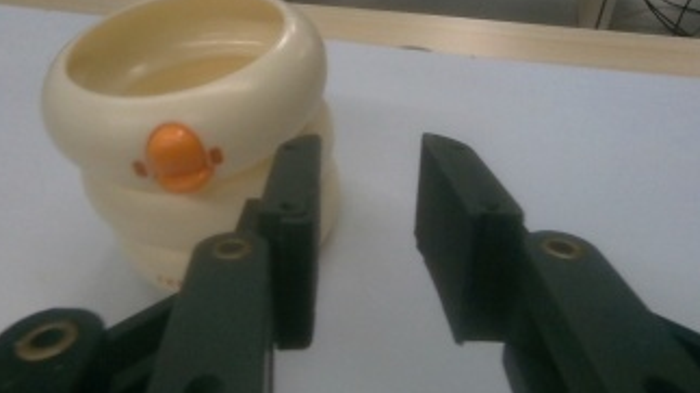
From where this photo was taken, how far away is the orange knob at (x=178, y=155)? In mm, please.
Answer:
Looks like 137 mm.
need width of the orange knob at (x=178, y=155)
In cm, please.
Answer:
Maybe 1.8 cm.
